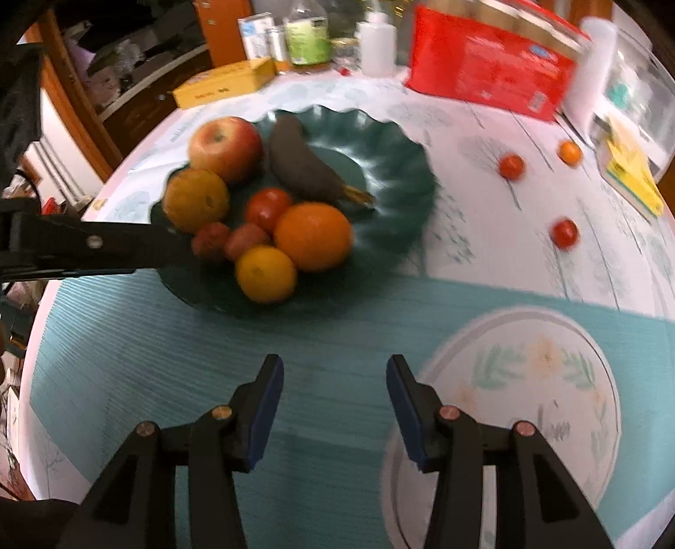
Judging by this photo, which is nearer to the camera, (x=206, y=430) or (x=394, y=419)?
(x=206, y=430)

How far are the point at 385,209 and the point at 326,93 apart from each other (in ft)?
0.91

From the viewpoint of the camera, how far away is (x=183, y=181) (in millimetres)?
165

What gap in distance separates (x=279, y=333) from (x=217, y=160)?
0.15 m

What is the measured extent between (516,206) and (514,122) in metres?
0.22

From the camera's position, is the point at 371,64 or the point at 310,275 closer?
the point at 310,275

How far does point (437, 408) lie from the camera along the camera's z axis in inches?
3.06

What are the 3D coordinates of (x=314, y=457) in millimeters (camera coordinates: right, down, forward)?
(-12, 100, 122)

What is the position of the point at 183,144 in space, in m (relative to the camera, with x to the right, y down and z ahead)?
(-0.219, -0.191, 0.308)

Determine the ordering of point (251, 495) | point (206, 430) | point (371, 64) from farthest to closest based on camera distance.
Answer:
1. point (371, 64)
2. point (251, 495)
3. point (206, 430)

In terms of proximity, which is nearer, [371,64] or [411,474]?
[411,474]

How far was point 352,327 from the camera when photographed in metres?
0.16

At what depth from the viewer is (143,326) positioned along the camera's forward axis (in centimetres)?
16.9

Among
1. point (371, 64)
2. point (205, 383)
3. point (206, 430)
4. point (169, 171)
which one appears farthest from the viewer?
point (371, 64)

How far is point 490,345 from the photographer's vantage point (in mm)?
146

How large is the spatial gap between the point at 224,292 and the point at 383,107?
30.6cm

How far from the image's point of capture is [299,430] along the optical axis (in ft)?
0.43

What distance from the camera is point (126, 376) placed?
0.484 ft

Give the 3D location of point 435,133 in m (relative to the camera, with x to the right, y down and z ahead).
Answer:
(0.113, -0.166, 0.267)

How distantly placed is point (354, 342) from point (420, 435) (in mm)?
89

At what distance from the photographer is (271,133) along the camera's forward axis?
0.704 ft

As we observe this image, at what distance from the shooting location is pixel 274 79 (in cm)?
40.9

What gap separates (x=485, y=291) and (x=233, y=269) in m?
0.17
